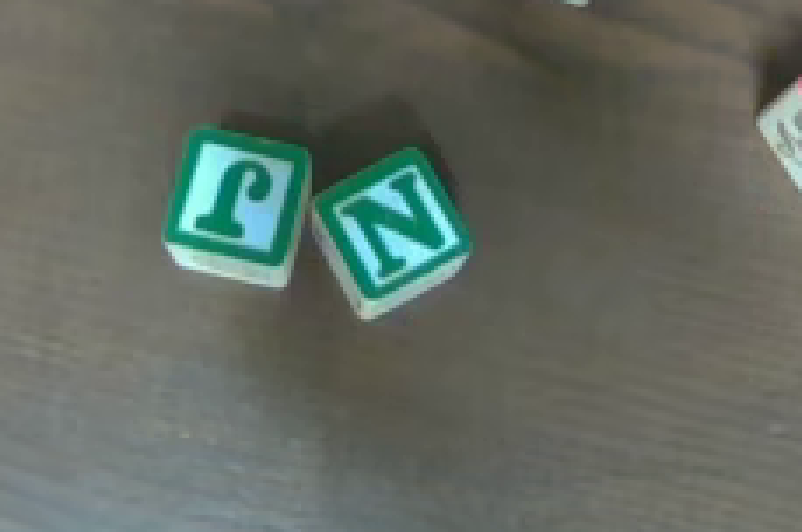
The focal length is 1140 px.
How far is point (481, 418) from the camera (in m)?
0.285
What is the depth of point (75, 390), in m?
0.288
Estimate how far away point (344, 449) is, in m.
0.284
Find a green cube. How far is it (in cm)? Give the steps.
Pixel: (390, 225)
Opposite edges: (361, 171), (422, 293)
Size in pixels = sqrt((422 - 361)**2 + (293 - 171)**2) = 136 px
Physical size ~ 3.2 cm
Depth = focal length * physical size / size in pixels = 1140 * 3.2 / 136 = 26.8 cm
